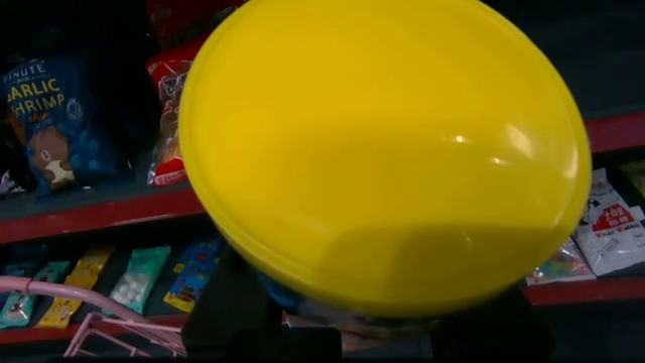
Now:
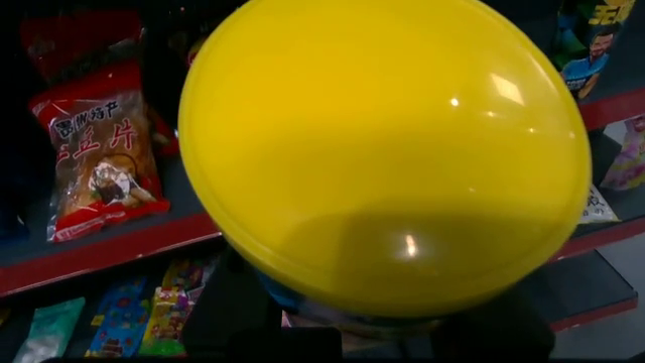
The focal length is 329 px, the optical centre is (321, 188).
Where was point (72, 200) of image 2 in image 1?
[169, 150]
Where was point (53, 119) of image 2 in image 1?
[163, 77]
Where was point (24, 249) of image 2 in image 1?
[130, 189]
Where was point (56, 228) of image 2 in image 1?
[155, 173]
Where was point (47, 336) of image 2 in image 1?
[140, 273]
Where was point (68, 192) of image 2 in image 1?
[167, 142]
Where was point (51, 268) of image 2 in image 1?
[148, 208]
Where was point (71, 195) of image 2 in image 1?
[169, 145]
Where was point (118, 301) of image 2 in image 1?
[196, 255]
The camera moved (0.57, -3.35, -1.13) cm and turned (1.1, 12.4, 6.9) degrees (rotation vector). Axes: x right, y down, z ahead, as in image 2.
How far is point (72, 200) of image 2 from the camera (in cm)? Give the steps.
Match in image 1: (169, 150)
Lens distortion: small
Corrected for the turn = (169, 150) rotated by (-1.1, -12.4, -6.9) degrees = (68, 177)
Disparity in y = 177 - 200 = -23 px
Pixels from centre = 177 - 188 = -11 px
Depth = (focal length * move down - pixels from centre * move ahead) / disparity = (329 * (-3.35) - (-11) * (-1.13)) / (-23) = (-1102.15 - 12.43) / (-23) = -1114.58 / (-23) = 48.5 cm
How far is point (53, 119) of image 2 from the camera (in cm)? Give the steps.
Match in image 1: (163, 77)
Lens distortion: small
Corrected for the turn = (163, 77) rotated by (-1.1, -12.4, -6.9) degrees = (50, 95)
Disparity in y = 95 - 119 = -24 px
Pixels from centre = 95 - 188 = -93 px
Depth = (focal length * move down - pixels from centre * move ahead) / disparity = (329 * (-3.35) - (-93) * (-1.13)) / (-24) = (-1102.15 - 105.09) / (-24) = -1207.24 / (-24) = 50.3 cm
